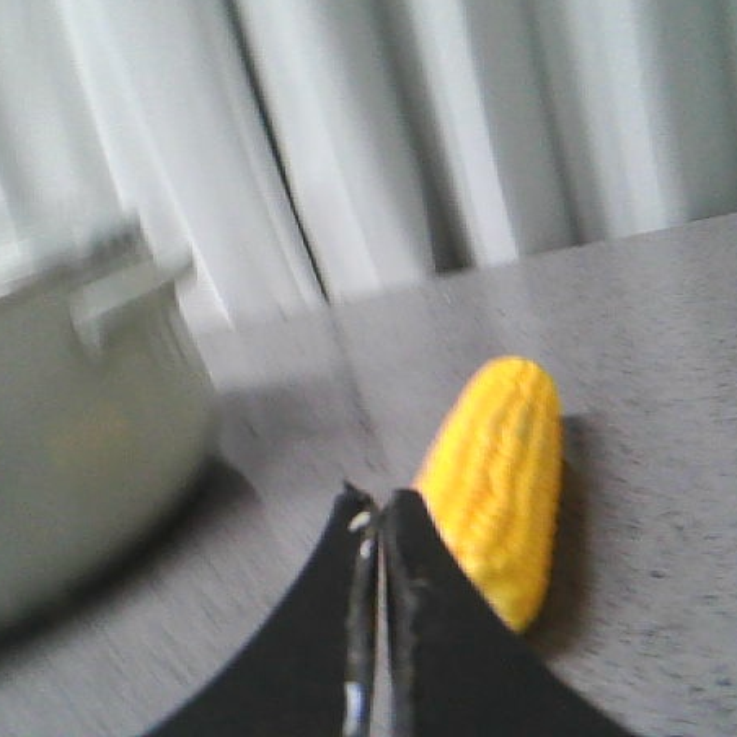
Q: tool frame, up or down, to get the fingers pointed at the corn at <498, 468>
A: down
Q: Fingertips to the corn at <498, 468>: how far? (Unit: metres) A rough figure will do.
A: 0.15
